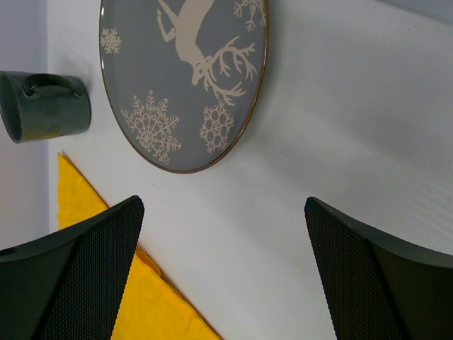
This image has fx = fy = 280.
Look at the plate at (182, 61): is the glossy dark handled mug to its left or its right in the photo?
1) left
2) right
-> 1
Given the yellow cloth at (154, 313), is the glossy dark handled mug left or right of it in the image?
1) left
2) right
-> 1
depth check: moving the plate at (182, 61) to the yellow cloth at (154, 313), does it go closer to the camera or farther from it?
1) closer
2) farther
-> 2
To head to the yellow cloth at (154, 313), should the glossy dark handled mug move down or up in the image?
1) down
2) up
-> 1
